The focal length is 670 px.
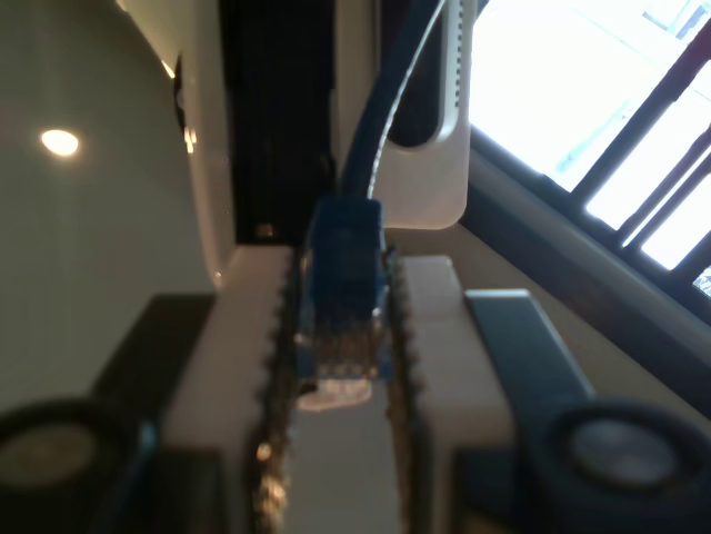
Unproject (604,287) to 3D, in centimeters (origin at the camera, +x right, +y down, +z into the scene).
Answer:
(86.4, 5.6, 233.3)

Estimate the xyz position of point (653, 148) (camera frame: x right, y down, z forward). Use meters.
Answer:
(1.047, -0.427, 2.374)

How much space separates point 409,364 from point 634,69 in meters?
2.565

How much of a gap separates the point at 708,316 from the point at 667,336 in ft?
0.633

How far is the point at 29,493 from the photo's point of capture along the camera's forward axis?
0.204 ft

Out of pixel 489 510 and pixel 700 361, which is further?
pixel 700 361

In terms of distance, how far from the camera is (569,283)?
237.0cm

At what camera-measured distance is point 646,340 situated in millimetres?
2330

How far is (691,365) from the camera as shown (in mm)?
2299

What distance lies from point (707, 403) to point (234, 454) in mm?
2588

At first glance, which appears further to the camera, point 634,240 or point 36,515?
point 634,240

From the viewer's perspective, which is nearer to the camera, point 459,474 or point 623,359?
point 459,474

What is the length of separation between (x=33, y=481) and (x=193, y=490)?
17mm

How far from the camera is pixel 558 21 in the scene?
2.382m

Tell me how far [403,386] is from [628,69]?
8.410 feet

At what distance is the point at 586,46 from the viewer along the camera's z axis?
2.376 meters

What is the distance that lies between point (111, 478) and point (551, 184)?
2563mm

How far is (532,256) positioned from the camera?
240.6cm

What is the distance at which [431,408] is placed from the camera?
80 millimetres

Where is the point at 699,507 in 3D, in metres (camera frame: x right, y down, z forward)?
(0.031, 0.021, 0.060)

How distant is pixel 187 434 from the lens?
75 millimetres
